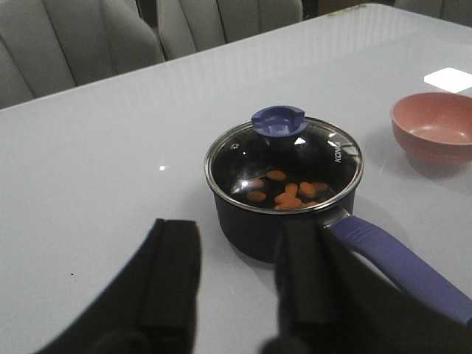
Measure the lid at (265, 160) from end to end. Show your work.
Actual size ≈ 17.1 cm
Opposite edges: (205, 160), (361, 160)
Size in the image = 361 - 205 = 156 px
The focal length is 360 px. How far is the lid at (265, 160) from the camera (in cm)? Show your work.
Distance from the camera = focal length * actual size / size in the image = 360 * 17.1 / 156 = 39.5 cm
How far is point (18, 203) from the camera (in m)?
0.526
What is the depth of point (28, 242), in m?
0.464
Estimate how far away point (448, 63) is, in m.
0.737
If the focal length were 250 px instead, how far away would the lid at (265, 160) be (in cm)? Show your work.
Distance from the camera = focal length * actual size / size in the image = 250 * 17.1 / 156 = 27.4 cm
